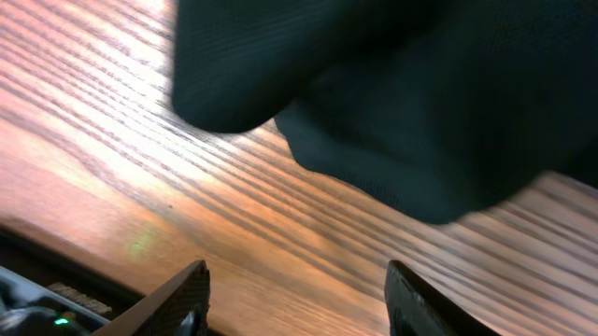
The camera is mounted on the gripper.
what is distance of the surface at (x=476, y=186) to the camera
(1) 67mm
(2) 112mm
2
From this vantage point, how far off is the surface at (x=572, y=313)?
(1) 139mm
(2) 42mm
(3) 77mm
1
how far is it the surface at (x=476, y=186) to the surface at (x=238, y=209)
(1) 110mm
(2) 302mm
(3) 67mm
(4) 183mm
1
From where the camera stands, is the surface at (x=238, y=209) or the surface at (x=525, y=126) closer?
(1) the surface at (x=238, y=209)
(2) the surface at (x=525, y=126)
2
